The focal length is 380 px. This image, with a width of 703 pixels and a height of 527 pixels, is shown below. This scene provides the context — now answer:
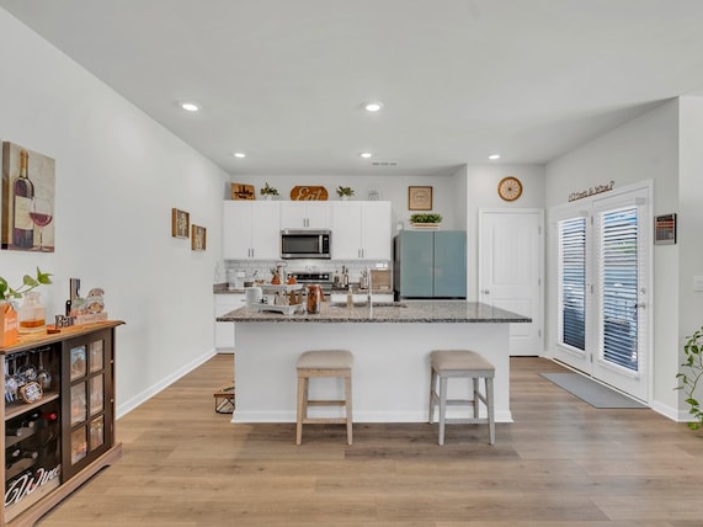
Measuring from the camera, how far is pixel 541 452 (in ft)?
8.38

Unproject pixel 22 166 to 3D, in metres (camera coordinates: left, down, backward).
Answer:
(1.86, -0.55, -2.14)

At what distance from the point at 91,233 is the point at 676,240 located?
4505 millimetres

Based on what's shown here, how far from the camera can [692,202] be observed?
3.04 metres

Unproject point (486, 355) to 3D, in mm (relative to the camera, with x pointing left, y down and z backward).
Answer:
(-1088, 737, -3048)

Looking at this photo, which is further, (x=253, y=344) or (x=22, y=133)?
(x=253, y=344)

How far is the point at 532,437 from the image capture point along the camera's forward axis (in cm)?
277

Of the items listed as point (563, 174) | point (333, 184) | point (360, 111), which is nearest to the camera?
point (360, 111)

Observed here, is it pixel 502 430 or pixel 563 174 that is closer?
pixel 502 430

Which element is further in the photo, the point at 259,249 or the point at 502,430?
the point at 259,249

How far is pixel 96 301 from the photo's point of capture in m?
2.32

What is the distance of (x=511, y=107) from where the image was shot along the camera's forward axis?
10.7 ft

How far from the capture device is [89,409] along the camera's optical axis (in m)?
2.20

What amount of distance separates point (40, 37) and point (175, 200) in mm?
1872

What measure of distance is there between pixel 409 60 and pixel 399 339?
202 cm

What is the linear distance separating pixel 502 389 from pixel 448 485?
115cm

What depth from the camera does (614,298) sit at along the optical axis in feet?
12.5

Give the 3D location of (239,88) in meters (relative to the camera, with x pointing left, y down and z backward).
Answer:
(0.85, -1.34, -2.88)

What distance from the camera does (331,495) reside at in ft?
6.82

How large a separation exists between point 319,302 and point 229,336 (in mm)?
2653

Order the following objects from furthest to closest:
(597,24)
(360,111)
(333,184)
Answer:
(333,184), (360,111), (597,24)

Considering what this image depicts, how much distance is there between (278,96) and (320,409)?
2.53 metres

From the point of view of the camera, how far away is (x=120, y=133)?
121 inches
